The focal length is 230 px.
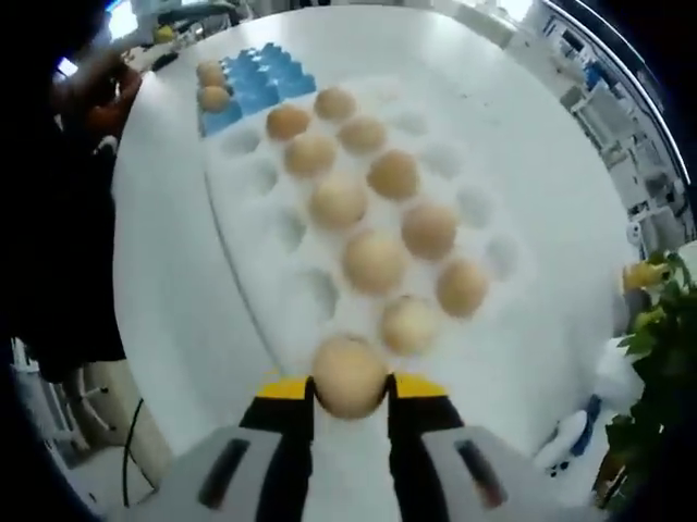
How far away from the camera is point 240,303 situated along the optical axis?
7.07 inches

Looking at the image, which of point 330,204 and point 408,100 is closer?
point 330,204

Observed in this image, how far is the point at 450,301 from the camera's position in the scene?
0.502 ft

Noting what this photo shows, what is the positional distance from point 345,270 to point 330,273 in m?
0.011

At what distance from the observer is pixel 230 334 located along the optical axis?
0.173m

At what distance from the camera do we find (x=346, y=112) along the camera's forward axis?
0.612 feet

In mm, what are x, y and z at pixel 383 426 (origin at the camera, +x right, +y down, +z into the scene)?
(29, 140, 165)

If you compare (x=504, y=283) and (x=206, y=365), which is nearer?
(x=206, y=365)

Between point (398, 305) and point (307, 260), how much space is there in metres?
0.070

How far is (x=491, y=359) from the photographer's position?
0.177m

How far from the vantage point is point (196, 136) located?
212 millimetres

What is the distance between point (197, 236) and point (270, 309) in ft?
0.386

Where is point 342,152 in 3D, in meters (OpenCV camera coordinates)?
(-0.008, -0.099, 0.178)

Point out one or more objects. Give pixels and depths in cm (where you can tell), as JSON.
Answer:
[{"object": "pale brown egg", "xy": [349, 370], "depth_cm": 10.3}, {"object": "blue egg tray", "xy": [272, 75]}, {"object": "white tray", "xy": [245, 239], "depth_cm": 16.1}]

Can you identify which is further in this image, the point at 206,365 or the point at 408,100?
the point at 408,100

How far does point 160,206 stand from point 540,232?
469 millimetres

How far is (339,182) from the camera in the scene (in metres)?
0.164

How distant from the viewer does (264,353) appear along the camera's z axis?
17.3 cm
